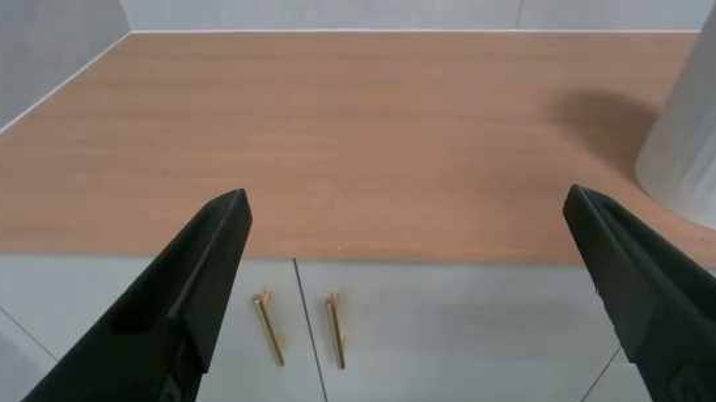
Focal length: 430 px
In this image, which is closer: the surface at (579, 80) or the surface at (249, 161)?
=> the surface at (249, 161)
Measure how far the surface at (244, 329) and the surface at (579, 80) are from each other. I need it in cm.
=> around 65.0 cm
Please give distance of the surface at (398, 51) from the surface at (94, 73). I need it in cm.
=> around 54.8 cm
